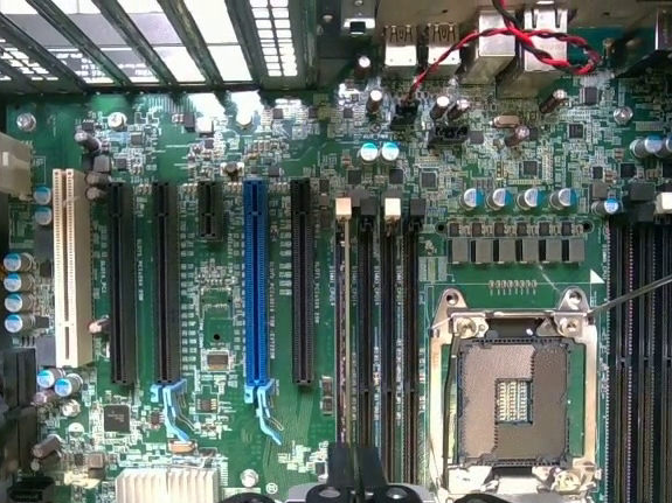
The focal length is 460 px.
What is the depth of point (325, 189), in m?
0.209
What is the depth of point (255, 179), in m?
0.203
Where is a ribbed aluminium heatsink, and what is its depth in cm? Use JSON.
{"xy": [159, 496], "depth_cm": 20.6}
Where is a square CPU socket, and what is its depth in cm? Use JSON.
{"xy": [515, 403], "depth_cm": 20.9}
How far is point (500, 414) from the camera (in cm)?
20.9
